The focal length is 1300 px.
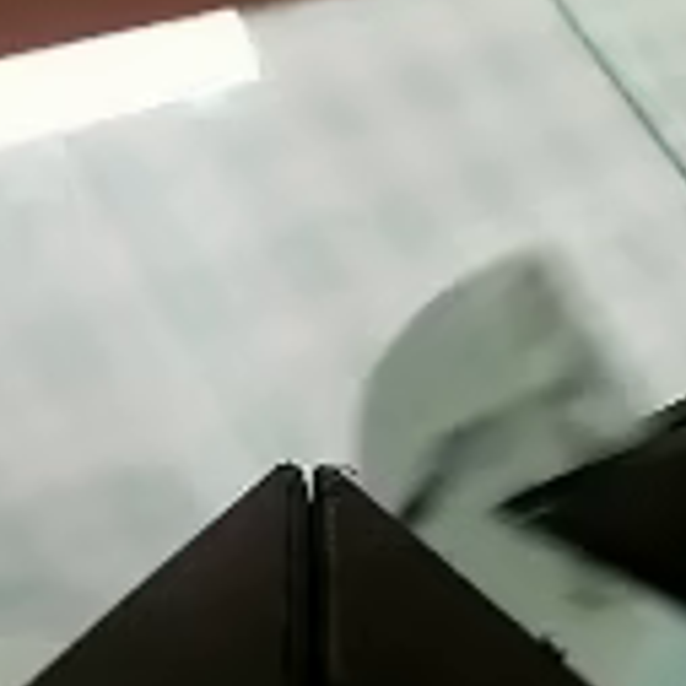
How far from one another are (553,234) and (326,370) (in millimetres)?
199

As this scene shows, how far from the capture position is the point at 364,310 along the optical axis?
701 millimetres

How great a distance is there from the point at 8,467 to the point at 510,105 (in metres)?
0.420

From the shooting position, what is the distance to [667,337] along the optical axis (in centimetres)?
79.4

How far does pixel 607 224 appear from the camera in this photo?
818 millimetres

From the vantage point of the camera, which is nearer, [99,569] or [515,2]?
[99,569]

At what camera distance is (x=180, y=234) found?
2.195ft

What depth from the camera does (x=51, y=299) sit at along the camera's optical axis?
0.619 meters

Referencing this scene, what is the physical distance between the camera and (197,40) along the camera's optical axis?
28.86 inches

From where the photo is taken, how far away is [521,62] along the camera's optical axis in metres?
0.858

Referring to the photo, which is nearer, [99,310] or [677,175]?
[99,310]

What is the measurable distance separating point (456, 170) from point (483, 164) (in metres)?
0.022

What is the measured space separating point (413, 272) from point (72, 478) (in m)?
0.238

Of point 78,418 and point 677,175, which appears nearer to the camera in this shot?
point 78,418

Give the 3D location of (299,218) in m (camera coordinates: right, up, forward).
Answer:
(-0.024, 0.068, 0.709)

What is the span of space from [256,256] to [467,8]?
0.279m

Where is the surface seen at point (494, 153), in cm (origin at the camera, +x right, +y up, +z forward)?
(9.4, 11.8, 80.5)

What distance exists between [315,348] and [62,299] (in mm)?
134

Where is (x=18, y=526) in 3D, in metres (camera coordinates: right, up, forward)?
(-0.141, -0.080, 0.563)

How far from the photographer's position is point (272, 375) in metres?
0.656

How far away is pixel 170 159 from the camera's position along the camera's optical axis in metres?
0.687
